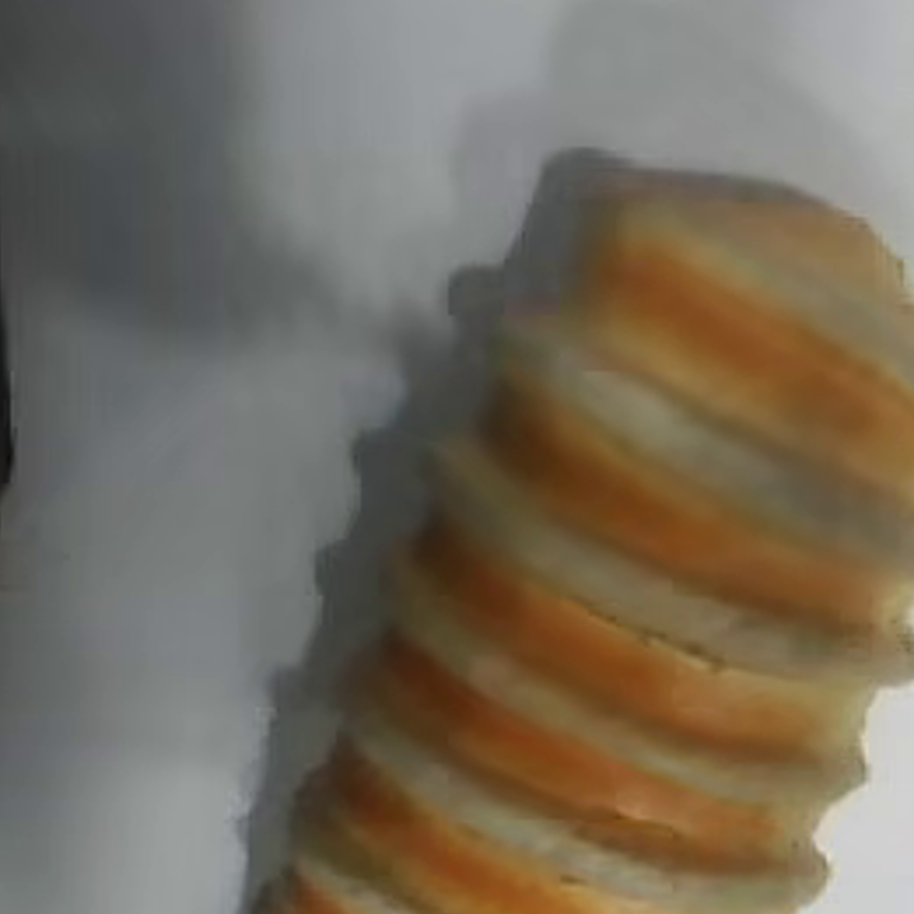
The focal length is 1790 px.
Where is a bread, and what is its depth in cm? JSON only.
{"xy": [530, 905], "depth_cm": 22.3}
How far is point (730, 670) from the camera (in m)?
0.213
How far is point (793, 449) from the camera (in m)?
0.211
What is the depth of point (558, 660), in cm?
21.9
